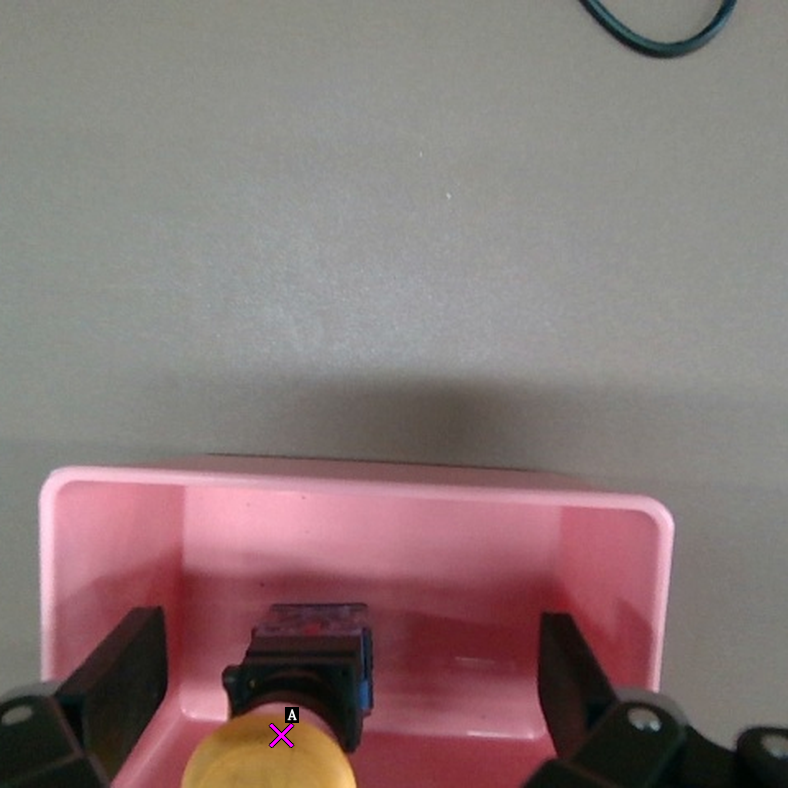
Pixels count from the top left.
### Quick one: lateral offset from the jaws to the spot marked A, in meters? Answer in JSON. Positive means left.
{"left_m": 0.015}

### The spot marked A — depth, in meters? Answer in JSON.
{"result_m": 0.137}

